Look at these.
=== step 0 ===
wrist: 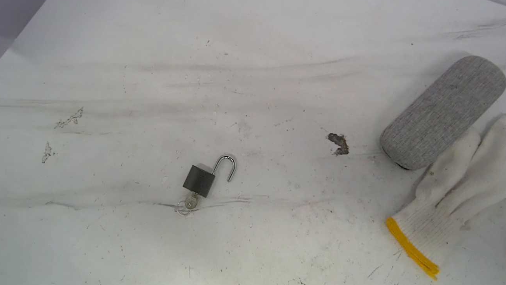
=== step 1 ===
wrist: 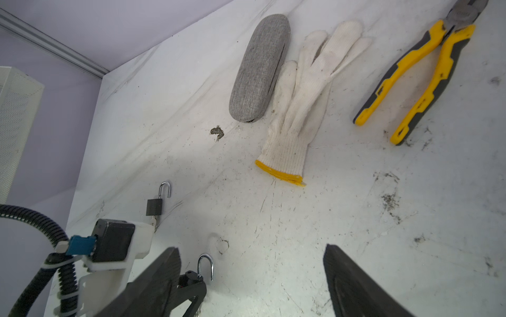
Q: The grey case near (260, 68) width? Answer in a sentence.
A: It's about 5.9 cm across.
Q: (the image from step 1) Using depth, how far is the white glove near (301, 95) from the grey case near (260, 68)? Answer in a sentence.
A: That's roughly 7.0 cm.
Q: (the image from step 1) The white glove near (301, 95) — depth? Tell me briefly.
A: Estimated at 22.7 cm.
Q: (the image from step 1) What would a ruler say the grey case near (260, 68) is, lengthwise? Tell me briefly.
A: Estimated 15.9 cm.
